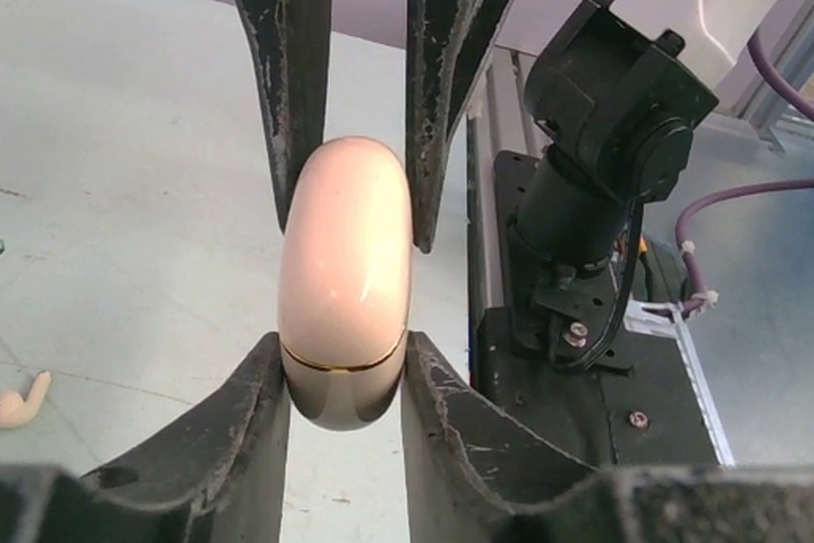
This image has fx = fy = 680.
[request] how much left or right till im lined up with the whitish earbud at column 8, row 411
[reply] 5.5 inches left.
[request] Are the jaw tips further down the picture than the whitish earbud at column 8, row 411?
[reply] No.
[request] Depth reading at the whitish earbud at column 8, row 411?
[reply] 10.7 inches.
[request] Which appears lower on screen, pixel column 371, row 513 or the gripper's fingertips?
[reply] Pixel column 371, row 513.
